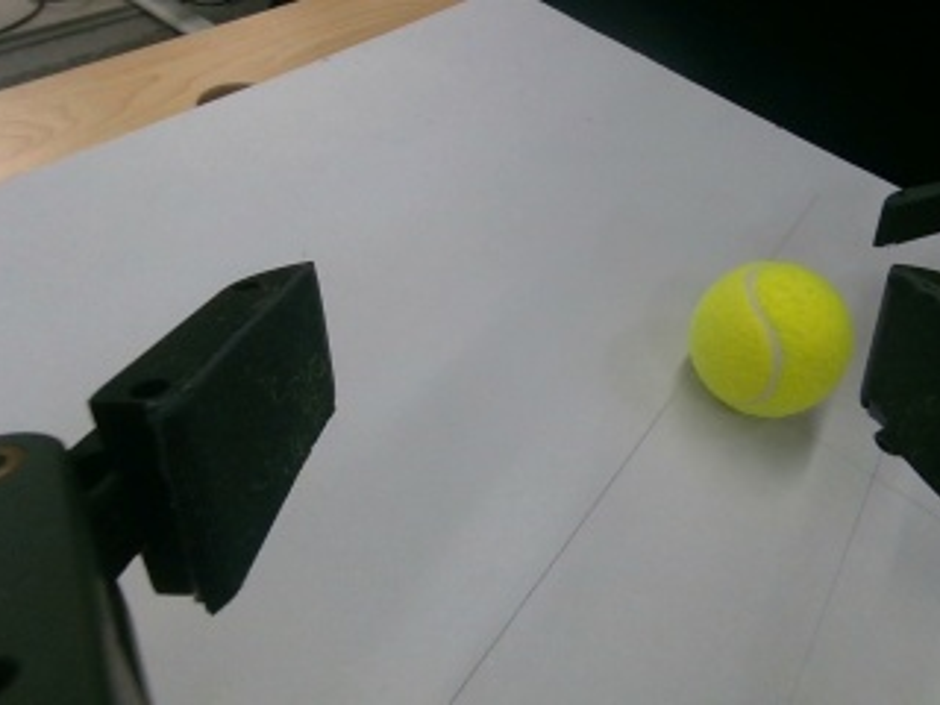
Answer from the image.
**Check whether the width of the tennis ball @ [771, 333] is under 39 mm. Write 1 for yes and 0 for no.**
0

